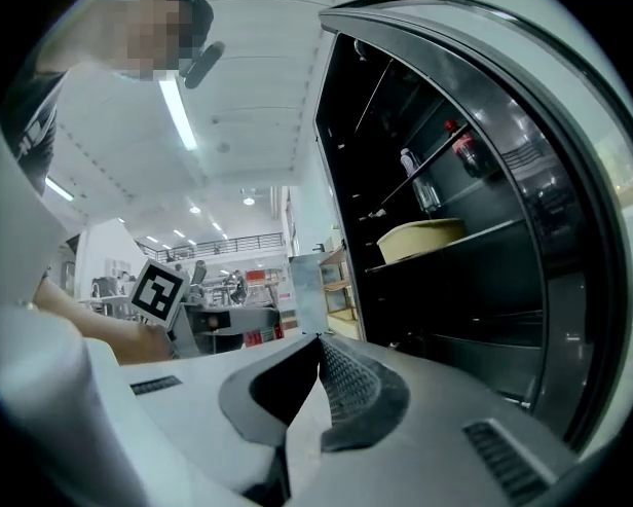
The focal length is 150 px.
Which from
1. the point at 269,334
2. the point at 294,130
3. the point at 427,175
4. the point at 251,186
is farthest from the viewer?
the point at 251,186

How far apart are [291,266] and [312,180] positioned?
1.46m

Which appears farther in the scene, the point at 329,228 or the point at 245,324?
the point at 329,228

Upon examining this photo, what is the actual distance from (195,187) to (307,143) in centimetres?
241.1

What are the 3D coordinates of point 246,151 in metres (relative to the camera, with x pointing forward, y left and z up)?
(2.381, 1.282, 1.844)

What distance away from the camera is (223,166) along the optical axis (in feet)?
8.26

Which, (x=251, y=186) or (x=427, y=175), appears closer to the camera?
(x=427, y=175)

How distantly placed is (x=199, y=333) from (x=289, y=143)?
315.6 cm

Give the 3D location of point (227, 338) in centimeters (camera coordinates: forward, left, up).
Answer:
(18.6, 12.6, -12.0)

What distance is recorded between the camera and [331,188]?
0.42m

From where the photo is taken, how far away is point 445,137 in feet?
1.02

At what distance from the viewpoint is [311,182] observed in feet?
7.65

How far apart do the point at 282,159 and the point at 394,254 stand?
10.796ft

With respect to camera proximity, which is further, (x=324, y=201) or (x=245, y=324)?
(x=324, y=201)

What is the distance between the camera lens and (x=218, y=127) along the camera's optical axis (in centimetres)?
174.9

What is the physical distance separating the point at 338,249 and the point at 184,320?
0.94 m

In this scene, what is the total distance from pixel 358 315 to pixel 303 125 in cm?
283.4

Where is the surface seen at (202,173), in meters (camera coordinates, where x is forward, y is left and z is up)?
(2.489, 2.264, 1.595)

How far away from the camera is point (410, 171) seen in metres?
0.42

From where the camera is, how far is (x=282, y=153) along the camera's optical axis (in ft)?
8.72

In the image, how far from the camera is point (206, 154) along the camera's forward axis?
6.999ft

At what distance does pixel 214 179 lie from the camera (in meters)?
2.69

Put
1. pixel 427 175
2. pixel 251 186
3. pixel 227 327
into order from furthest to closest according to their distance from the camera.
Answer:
pixel 251 186 > pixel 427 175 > pixel 227 327
